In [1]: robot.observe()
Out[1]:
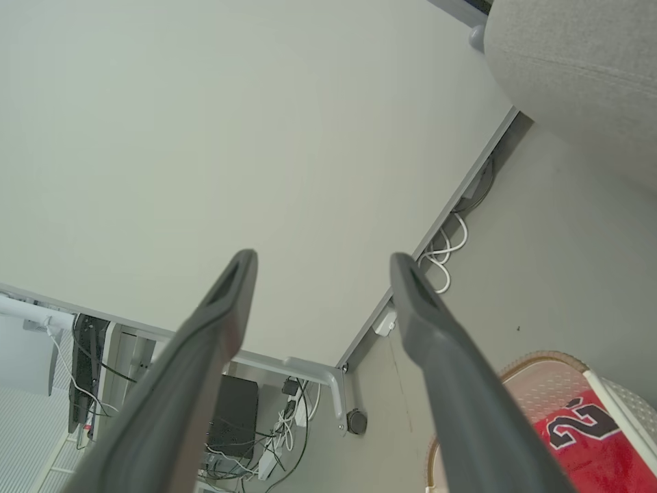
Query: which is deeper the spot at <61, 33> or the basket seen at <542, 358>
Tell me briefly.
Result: The spot at <61, 33> is more distant.
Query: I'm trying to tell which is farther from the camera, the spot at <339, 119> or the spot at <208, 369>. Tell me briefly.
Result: The more distant is the spot at <339, 119>.
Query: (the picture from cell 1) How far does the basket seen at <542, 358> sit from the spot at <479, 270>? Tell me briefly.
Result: Looks like 36.9 centimeters.
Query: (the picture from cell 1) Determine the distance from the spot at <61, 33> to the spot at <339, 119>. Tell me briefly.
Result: Looks like 52.0 centimeters.
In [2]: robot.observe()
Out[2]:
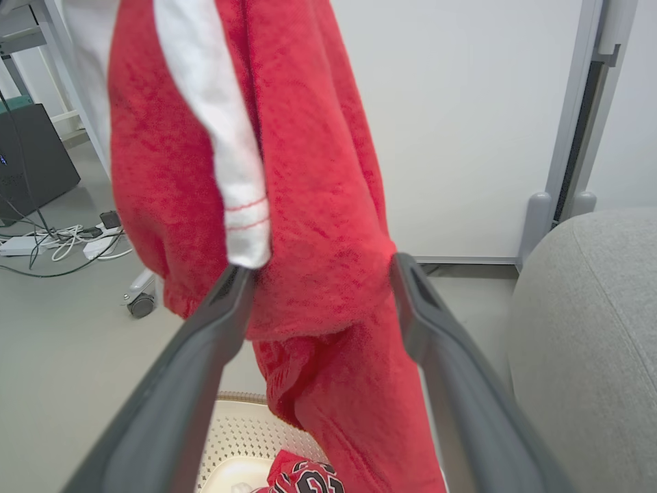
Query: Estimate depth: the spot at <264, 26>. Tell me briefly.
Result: It's about 8.5 centimeters away.
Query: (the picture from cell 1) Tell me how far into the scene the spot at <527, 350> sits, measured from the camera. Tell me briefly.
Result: 56.6 centimeters.
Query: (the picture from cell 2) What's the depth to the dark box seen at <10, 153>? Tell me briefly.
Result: 140.3 centimeters from the camera.
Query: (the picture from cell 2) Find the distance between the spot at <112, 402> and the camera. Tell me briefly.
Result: 65.5 centimeters from the camera.
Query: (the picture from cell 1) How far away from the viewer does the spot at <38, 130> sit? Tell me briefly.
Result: 63.8 centimeters, roughly.
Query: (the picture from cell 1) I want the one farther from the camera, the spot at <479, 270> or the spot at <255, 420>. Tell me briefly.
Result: The spot at <255, 420> is deeper.
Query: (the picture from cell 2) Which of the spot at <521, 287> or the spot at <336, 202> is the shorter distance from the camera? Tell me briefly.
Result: I'd say the spot at <336, 202>.
